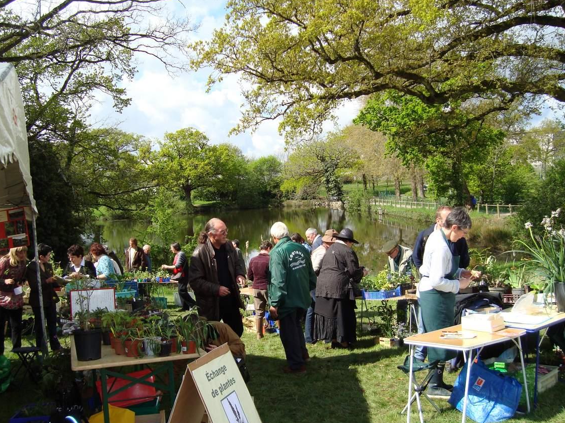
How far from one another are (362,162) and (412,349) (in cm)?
4452

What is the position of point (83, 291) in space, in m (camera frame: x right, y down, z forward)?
(-1.93, 0.78, 4.97)

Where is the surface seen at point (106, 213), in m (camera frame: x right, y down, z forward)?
(-9.81, 0.09, 28.49)

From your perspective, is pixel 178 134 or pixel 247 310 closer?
pixel 247 310

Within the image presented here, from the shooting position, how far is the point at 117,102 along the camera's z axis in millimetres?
21020

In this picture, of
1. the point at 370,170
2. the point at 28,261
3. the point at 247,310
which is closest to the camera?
the point at 28,261

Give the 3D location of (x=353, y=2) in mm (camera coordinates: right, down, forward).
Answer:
(1610, -4734, 11625)

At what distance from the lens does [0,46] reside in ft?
51.2

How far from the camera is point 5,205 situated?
5.98 m

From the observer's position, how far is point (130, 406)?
4306mm

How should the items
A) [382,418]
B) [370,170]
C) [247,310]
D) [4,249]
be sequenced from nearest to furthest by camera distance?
[382,418], [4,249], [247,310], [370,170]

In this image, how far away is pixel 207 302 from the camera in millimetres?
5474

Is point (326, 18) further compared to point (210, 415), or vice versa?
point (326, 18)

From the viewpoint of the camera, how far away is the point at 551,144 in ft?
184

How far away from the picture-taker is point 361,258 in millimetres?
23429

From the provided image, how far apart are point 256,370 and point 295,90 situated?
885cm

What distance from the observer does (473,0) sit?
12.0m

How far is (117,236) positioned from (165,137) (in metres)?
30.6

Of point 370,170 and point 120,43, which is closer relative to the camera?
point 120,43

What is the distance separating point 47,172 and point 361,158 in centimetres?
3240

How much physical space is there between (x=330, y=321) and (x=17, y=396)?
384 cm

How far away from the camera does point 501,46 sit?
11.8 m

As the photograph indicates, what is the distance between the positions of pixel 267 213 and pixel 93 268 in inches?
1879
